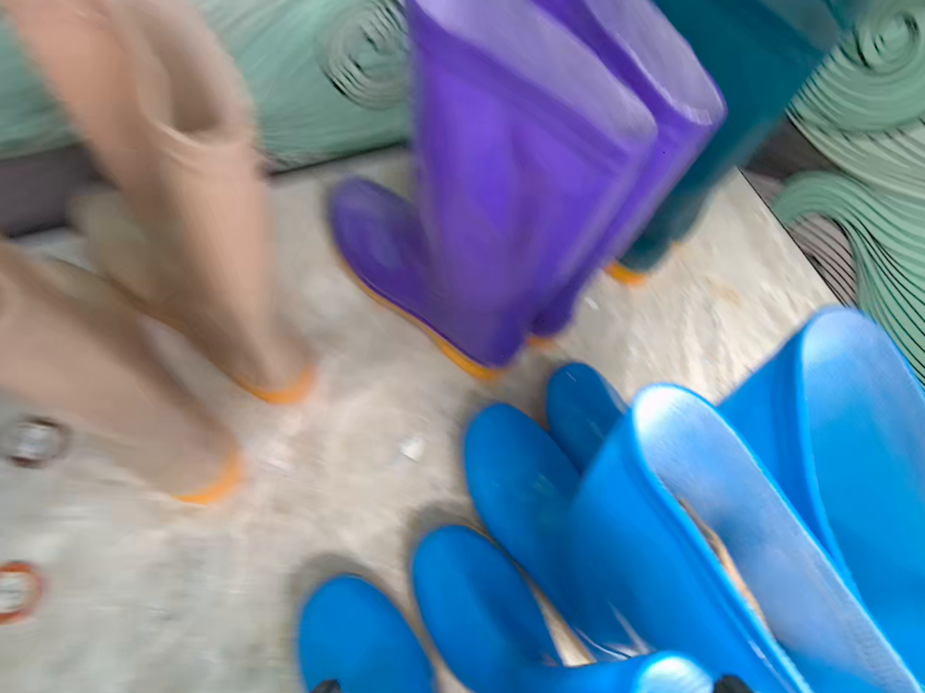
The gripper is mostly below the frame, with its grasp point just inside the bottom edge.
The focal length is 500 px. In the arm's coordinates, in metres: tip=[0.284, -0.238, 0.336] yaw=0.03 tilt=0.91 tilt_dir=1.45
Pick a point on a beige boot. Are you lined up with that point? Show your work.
Beige boot: at (116, 37)
Where the gripper would land, going straight down: (448, 664)
Error right in the picture ≈ -0.174 m
Error up in the picture ≈ 0.243 m
Picture right, in the arm's axes = (cos(yaw), sin(yaw)) = (cos(0.03), sin(0.03)) = (1.000, 0.030)
Picture up, in the arm's axes = (-sin(yaw), cos(yaw)) = (-0.030, 1.000)
Move = error right * picture right + error up * picture up = -0.174 * (1.000, 0.030) + 0.243 * (-0.030, 1.000) = (-0.181, 0.238) m
Goal = tip + move = (0.284, -0.238) + (-0.181, 0.238) = (0.103, 0.000) m
Length of the move = sqrt((-0.181)^2 + 0.238^2) = 0.299 m
Lined up (within 0.02 m)? 0.299 >= 0.02, so no
